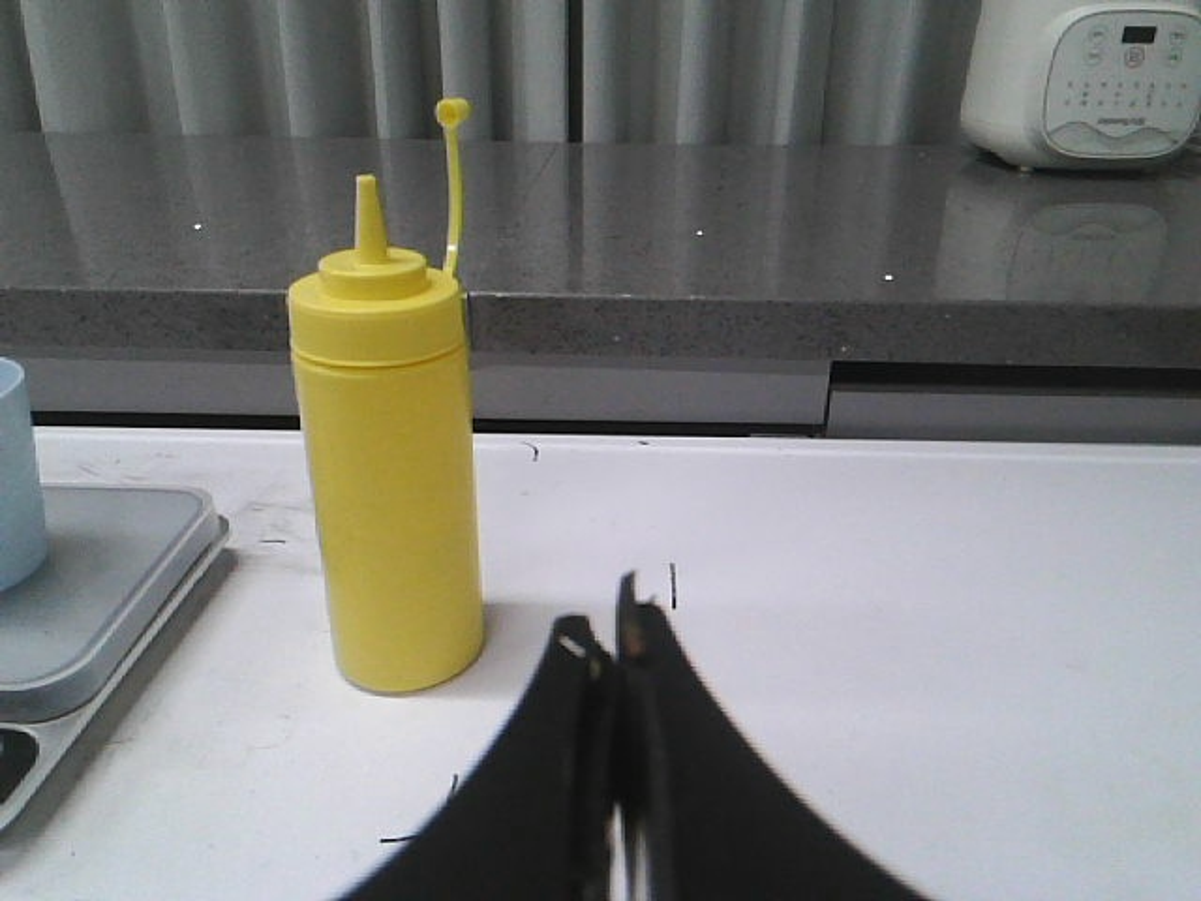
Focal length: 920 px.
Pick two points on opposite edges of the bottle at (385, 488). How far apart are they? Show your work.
Physical size ≈ 19.5 cm
Edge pixels: (377, 190), (392, 691)
Size in the image = √((392 - 377)² + (691 - 190)²) = 501 px
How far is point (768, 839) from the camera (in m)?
0.07
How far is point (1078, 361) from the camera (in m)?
0.55
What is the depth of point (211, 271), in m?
0.60
